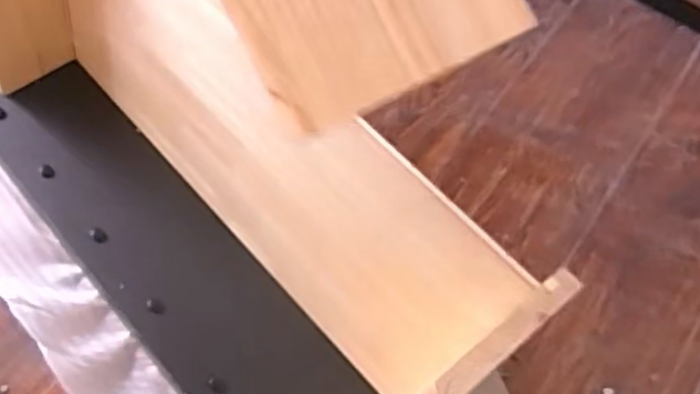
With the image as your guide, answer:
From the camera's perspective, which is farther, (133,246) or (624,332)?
(624,332)

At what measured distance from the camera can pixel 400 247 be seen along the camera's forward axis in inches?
20.87

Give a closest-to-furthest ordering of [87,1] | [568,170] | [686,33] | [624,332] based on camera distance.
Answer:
[87,1] → [624,332] → [568,170] → [686,33]

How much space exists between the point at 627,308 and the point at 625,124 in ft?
0.81

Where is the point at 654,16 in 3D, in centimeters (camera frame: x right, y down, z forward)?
(39.3, -24.2, 104.9)

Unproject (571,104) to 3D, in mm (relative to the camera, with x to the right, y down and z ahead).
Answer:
(263, -115, 954)

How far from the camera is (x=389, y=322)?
1.951 ft

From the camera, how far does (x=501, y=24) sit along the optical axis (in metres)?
0.33

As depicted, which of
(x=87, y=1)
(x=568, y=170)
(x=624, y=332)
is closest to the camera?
(x=87, y=1)

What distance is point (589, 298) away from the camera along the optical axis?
0.83 meters

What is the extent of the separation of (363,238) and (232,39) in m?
0.18

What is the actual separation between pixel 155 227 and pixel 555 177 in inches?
18.44

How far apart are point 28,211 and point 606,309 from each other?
2.031 ft

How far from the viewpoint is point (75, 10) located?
704mm

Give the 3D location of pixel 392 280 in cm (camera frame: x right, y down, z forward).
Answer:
(2.8, 6.3, 56.1)

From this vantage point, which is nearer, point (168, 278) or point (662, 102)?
point (168, 278)

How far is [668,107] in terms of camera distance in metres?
0.98

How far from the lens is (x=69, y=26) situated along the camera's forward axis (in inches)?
29.67

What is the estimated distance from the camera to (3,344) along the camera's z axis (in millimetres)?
643

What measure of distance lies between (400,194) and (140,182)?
1.150 ft

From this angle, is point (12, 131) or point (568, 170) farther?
point (568, 170)

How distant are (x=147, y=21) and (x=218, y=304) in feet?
0.89

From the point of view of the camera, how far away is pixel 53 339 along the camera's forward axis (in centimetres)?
65.0
